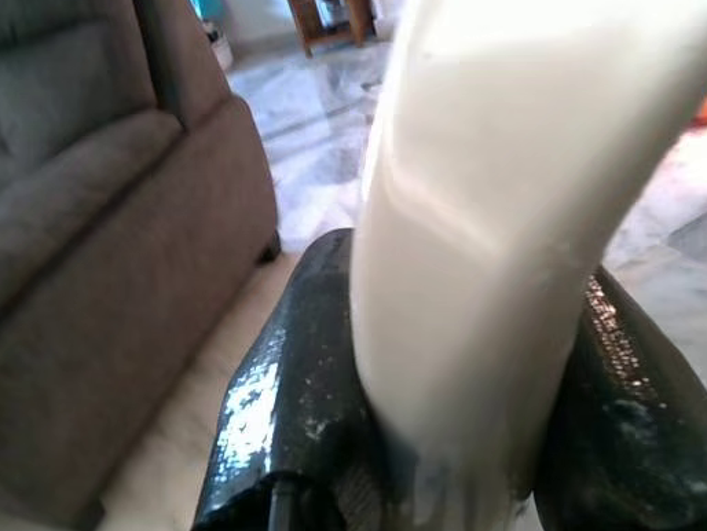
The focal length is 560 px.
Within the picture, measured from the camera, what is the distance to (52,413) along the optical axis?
913 mm

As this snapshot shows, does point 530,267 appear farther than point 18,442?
No

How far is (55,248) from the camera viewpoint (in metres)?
0.91

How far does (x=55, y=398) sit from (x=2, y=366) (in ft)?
0.33

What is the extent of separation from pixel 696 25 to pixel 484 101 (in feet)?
0.08

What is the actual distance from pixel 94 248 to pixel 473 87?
99.9 centimetres

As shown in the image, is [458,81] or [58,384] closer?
[458,81]

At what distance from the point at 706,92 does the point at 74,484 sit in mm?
1119

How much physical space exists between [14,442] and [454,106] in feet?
3.31

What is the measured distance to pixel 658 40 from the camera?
0.193 feet

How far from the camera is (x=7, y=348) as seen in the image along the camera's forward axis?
2.815 feet

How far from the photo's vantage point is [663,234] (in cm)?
123.0

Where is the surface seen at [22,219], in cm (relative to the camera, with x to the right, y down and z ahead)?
(-52.4, -7.3, 90.1)

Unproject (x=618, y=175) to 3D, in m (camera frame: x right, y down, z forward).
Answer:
(0.032, -0.011, 0.066)

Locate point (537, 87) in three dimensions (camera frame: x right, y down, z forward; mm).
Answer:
(22, -21, 66)

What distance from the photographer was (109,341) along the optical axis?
992 mm

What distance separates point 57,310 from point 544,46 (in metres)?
0.98

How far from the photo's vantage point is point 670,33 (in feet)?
0.19

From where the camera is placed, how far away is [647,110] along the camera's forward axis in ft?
0.20

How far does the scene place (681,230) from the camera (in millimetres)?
1219

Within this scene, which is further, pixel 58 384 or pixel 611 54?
pixel 58 384
